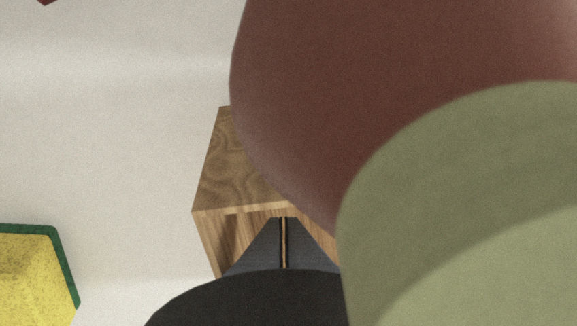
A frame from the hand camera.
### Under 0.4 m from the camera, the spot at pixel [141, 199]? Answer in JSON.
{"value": true}

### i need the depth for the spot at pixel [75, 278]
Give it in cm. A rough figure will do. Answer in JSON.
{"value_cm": 23}

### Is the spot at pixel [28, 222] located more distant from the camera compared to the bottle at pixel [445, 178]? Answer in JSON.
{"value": true}

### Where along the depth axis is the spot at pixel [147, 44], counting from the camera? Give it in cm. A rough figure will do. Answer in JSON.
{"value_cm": 15}

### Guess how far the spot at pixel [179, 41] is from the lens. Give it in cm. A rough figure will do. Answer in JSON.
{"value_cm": 15}

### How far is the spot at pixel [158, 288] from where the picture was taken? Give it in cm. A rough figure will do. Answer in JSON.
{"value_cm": 24}

